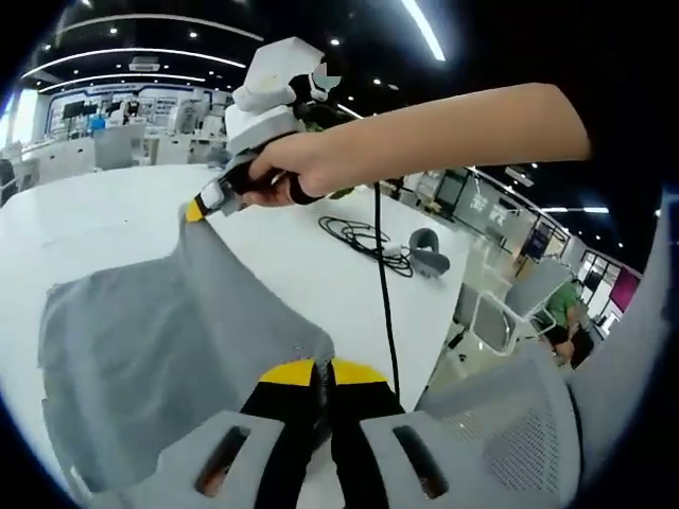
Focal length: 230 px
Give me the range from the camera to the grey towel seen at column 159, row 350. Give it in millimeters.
170 mm

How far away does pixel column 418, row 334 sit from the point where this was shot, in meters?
0.359 m

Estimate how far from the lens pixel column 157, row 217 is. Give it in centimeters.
39.3 cm

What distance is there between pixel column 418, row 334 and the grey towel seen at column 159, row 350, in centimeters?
38.3 cm

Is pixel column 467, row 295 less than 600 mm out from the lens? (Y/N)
N

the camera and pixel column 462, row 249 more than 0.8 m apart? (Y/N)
Y

